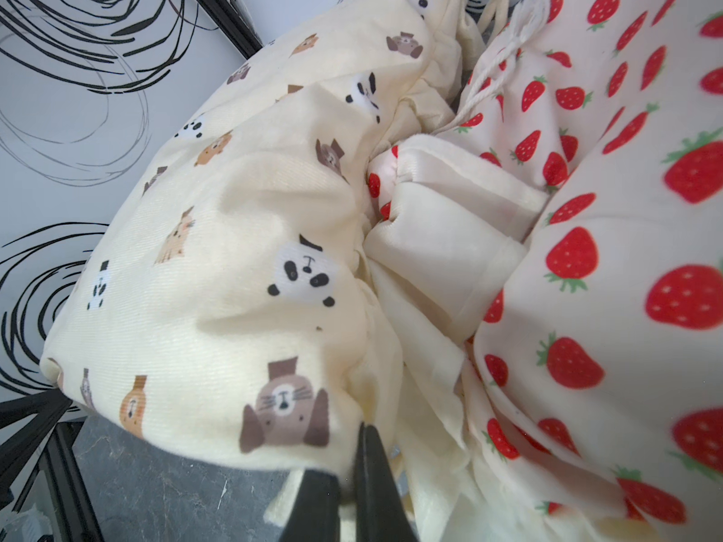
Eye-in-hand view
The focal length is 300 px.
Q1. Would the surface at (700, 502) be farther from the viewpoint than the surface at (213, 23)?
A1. No

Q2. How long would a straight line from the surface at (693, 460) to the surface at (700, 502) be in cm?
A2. 1.1 cm

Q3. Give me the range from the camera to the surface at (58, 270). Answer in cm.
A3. 45.2 cm

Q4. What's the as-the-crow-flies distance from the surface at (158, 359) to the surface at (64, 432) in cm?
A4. 60.1 cm

